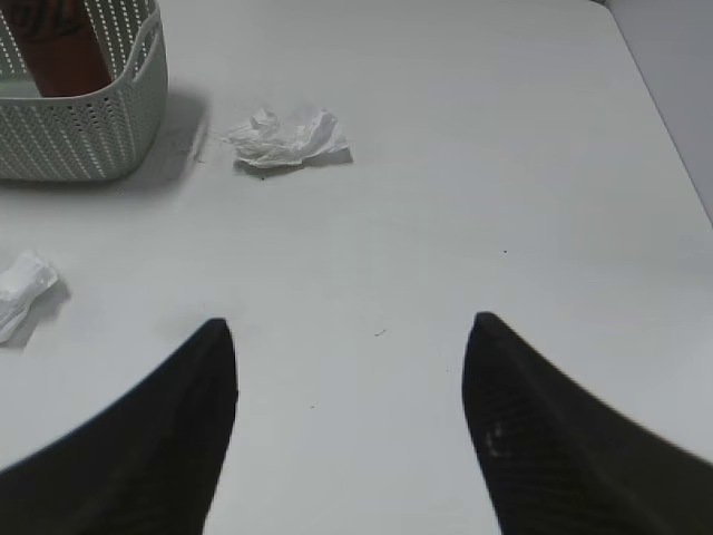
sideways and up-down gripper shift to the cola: Left by 19.4 cm; up by 4.4 cm
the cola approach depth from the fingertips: 30.8 cm
